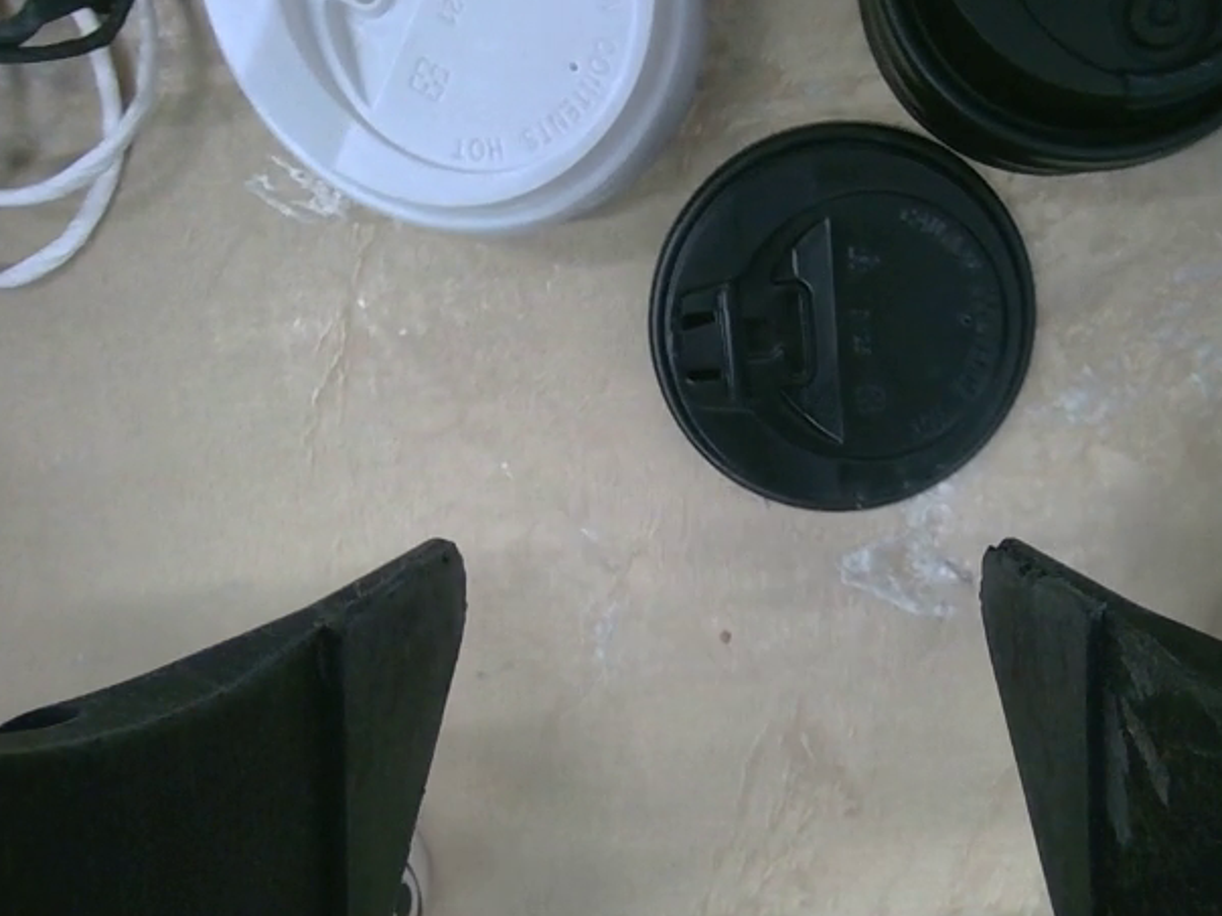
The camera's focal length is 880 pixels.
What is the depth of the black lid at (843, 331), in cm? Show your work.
True span ≈ 8.6 cm
Endpoints: (843, 124), (843, 509)
Apparent span = 509 - 124 = 385 px
Distance from the camera = focal length * true span / apparent span = 880 * 8.6 / 385 = 19.7 cm
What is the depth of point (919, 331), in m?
0.195
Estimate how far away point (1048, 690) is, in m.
0.118
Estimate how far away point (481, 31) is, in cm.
15.7
